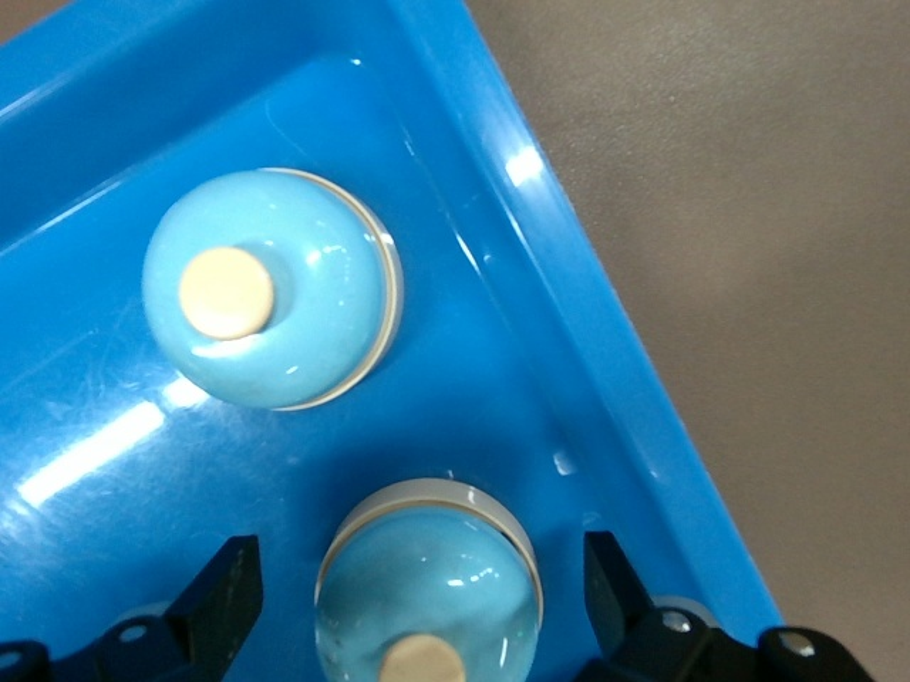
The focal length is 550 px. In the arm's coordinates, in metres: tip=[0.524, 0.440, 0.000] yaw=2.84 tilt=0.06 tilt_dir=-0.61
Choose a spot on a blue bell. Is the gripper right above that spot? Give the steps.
Blue bell: at (427, 597)
Where the gripper would land: (422, 543)
Gap right in the picture: about 0.006 m
Gap up in the picture: about 0.006 m, after correcting for the viewing angle (in raw pixels, the point is below the landing spot)
Picture right, in the arm's axes = (cos(yaw), sin(yaw)) = (cos(2.84), sin(2.84)) = (-0.955, 0.297)
Picture up, in the arm's axes = (-sin(yaw), cos(yaw)) = (-0.297, -0.955)
Move = gap right * picture right + gap up * picture up = 0.006 * (-0.955, 0.297) + 0.006 * (-0.297, -0.955) = (-0.008, -0.004) m
Goal = tip + move = (0.524, 0.440) + (-0.008, -0.004) = (0.516, 0.436) m
Length of the move = sqrt((-0.008)^2 + (-0.004)^2) = 0.009 m
Lined up (within 0.02 m)? 0.009 < 0.02, so yes
